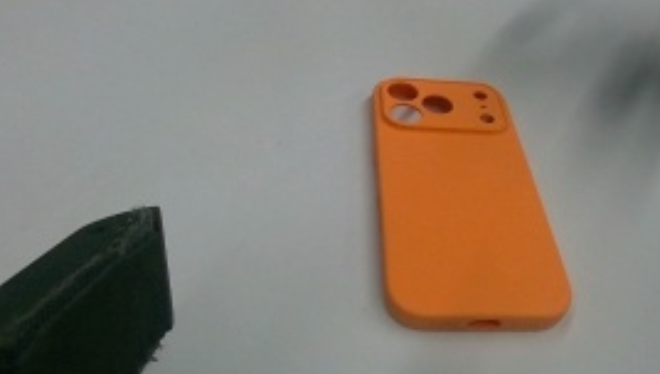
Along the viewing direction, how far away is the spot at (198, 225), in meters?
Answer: 0.235 m
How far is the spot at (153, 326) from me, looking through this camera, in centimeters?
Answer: 8.4 cm
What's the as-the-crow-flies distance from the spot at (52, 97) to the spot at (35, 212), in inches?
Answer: 3.3 in
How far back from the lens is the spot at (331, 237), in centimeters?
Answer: 23.3 cm
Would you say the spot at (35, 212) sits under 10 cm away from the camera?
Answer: nope
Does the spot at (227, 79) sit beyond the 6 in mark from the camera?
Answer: yep
